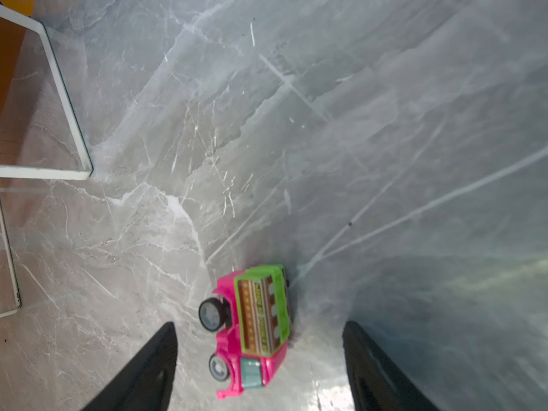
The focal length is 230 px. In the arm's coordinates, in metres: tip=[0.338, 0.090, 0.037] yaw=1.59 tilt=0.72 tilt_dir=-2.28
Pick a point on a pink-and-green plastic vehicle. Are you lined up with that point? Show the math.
Pink-and-green plastic vehicle: at (252, 308)
Going straight down, the gripper lands at: (256, 333)
Offset right in the image ≈ -0.001 m
Offset up in the image ≈ 0.009 m
Image right, in the arm's axes = (cos(yaw), sin(yaw)) = (cos(1.59), sin(1.59)) = (-0.019, 1.000)
Image up, in the arm's axes = (-sin(yaw), cos(yaw)) = (-1.000, -0.019)
Move = offset right × image right + offset up × image up = -0.001 × (-0.019, 1.000) + 0.009 × (-1.000, -0.019) = (-0.009, -0.001) m
Target = tip + move = (0.338, 0.090) + (-0.009, -0.001) = (0.329, 0.089) m
Length of the move = √((-0.009)² + (-0.001)²) = 0.009 m
Lined up (within 0.02 m)? 0.009 < 0.02, so yes
